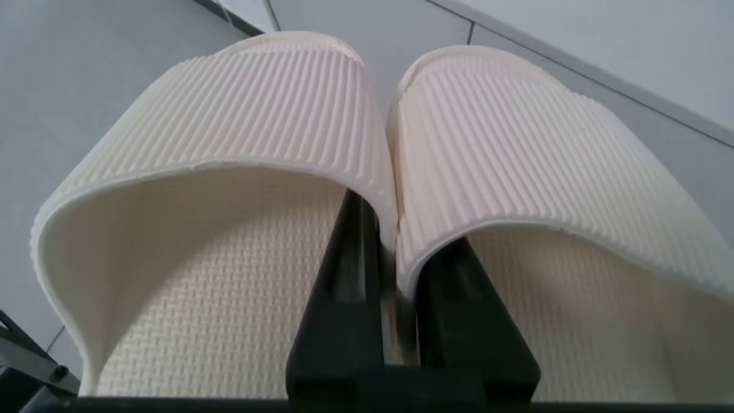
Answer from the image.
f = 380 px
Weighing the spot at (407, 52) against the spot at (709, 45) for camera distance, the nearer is the spot at (709, 45).
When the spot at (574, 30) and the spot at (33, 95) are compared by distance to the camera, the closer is the spot at (574, 30).
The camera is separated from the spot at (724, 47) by 22.2 cm.
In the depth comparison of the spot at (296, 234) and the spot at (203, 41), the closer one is the spot at (296, 234).
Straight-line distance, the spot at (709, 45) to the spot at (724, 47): 0.8 cm.
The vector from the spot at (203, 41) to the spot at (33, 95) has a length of 66.5 cm.
